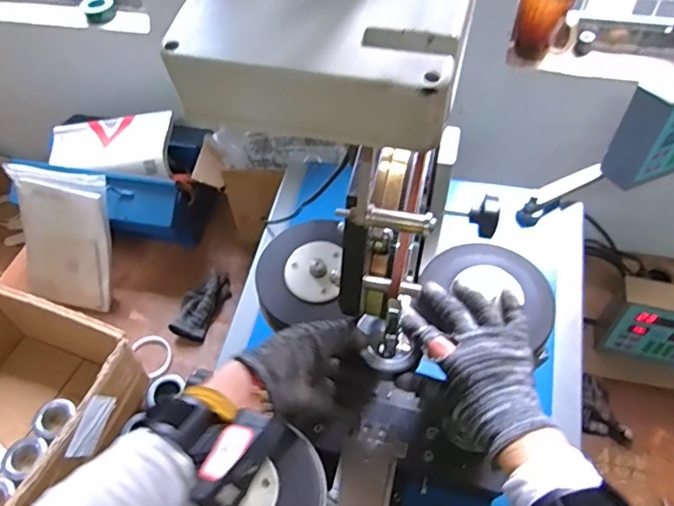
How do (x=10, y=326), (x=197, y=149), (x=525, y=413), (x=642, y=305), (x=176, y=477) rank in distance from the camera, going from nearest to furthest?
(x=176, y=477)
(x=525, y=413)
(x=642, y=305)
(x=10, y=326)
(x=197, y=149)

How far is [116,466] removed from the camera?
33.1 cm

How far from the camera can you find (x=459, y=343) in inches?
17.77

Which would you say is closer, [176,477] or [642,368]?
[176,477]

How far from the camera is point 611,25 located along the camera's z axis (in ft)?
2.843

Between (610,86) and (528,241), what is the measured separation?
0.273 m

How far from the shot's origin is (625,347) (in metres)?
0.904

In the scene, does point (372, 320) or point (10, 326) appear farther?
point (10, 326)

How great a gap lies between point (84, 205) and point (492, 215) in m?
0.732

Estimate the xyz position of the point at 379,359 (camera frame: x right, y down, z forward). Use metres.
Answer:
(0.040, 0.101, 0.487)

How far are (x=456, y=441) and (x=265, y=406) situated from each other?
0.931 ft

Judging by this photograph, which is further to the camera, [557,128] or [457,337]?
[557,128]

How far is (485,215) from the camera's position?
69.9 cm

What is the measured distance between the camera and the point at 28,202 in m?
0.966

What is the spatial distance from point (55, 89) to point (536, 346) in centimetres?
125.6

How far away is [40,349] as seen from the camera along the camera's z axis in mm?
963

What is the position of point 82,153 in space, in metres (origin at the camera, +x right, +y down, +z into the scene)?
(-0.528, -0.205, 1.067)

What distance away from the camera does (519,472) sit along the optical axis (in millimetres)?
382

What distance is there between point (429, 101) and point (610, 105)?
0.767 metres

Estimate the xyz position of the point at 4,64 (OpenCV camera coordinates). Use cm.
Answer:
(-75.5, -42.6, 117.3)

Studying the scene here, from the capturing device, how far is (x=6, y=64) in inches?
46.24

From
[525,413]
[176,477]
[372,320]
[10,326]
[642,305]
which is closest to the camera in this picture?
[176,477]

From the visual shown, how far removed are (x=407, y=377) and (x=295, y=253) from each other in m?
0.175
